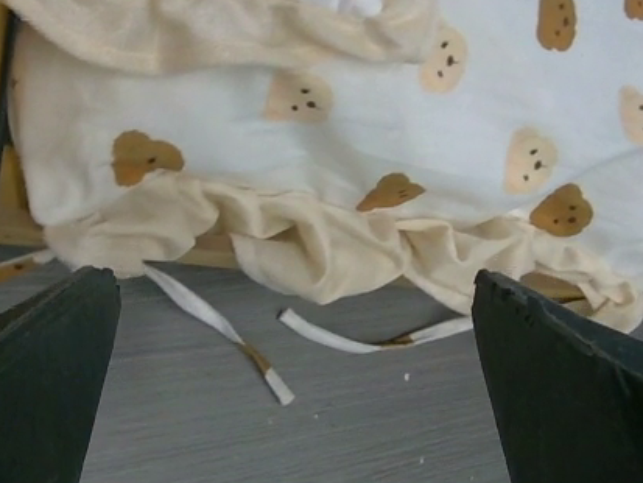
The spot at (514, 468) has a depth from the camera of 5 inches.
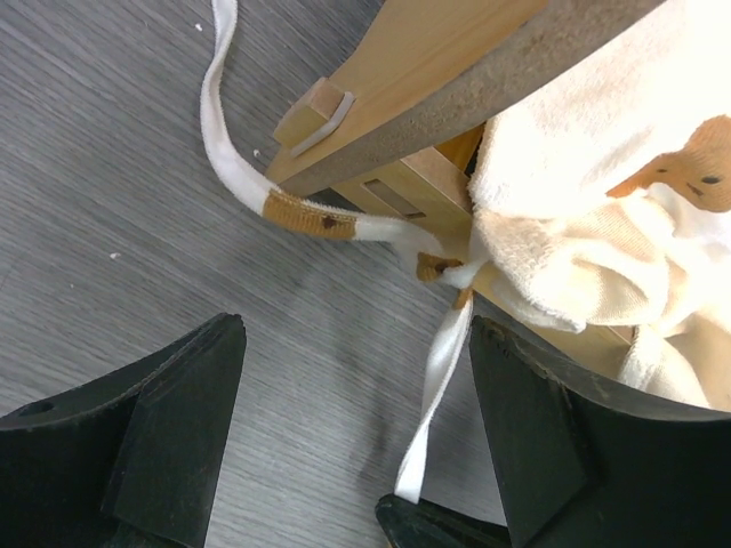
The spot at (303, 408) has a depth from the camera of 8 inches.
